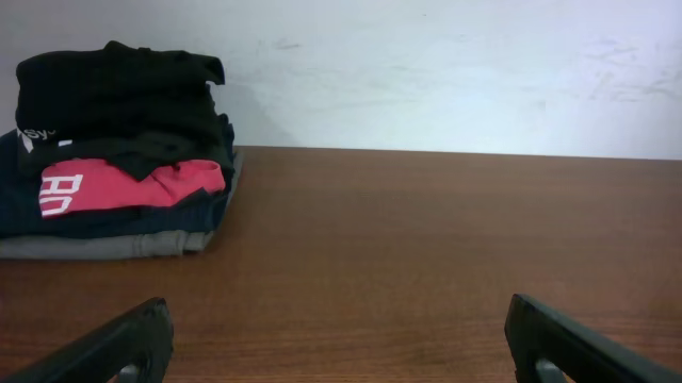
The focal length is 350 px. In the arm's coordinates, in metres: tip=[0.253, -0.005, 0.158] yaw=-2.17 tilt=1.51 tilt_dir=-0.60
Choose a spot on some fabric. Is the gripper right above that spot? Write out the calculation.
Fabric: pixel (86, 185)
Spot straight below the gripper: below the picture
Offset right in the picture ≈ -0.243 m
Offset up in the picture ≈ 0.226 m
Picture right, in the arm's axes = (cos(yaw), sin(yaw)) = (cos(-2.17), sin(-2.17)) = (-0.564, -0.826)
Picture up, in the arm's axes = (-sin(yaw), cos(yaw)) = (0.826, -0.564)
Move = offset right × picture right + offset up × picture up = -0.243 × (-0.564, -0.826) + 0.226 × (0.826, -0.564) = (0.324, 0.073) m
New position = tip + move = (0.253, -0.005) + (0.324, 0.073) = (0.577, 0.068) m
Distance to move = √(0.324² + 0.073²) = 0.332 m
Lined up (within 0.02 m)? 0.332 ≥ 0.02, so no
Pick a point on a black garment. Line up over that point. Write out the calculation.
Black garment: pixel (117, 101)
Spot straight below the gripper: below the picture
Offset right in the picture ≈ -0.226 m
Offset up in the picture ≈ 0.280 m
Picture right, in the arm's axes = (cos(yaw), sin(yaw)) = (cos(-2.17), sin(-2.17)) = (-0.564, -0.826)
Picture up, in the arm's axes = (-sin(yaw), cos(yaw)) = (0.826, -0.564)
Move = offset right × picture right + offset up × picture up = -0.226 × (-0.564, -0.826) + 0.280 × (0.826, -0.564) = (0.359, 0.029) m
New position = tip + move = (0.253, -0.005) + (0.359, 0.029) = (0.612, 0.024) m
Distance to move = √(0.359² + 0.029²) = 0.360 m
Lined up before the move (within 0.02 m)? 0.360 ≥ 0.02, so no
